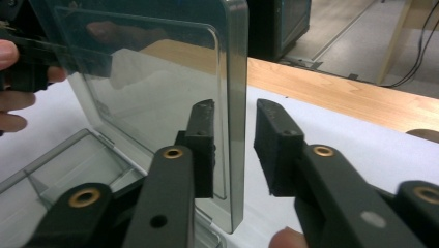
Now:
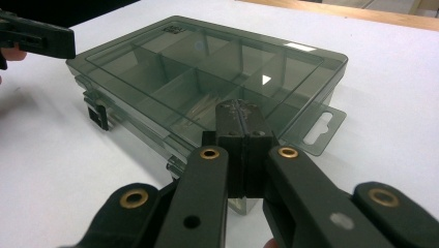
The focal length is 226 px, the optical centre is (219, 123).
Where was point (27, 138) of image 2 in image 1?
out of view
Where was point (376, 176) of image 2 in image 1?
out of view
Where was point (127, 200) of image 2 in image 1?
on the gripper
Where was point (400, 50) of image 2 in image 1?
hidden
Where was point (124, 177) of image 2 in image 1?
out of view
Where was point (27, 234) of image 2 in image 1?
out of view
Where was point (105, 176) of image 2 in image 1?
out of view
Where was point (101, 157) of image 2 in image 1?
out of view
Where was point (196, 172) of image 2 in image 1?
on the gripper
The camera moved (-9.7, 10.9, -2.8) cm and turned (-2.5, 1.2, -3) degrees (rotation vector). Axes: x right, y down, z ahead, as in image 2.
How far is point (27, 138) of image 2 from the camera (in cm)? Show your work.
Match in image 1: out of view, so can't triangulate
Estimated depth ≈ 20.9 cm
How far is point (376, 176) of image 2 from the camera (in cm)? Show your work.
Match in image 1: out of view, so can't triangulate
Estimated depth ≈ 14.6 cm
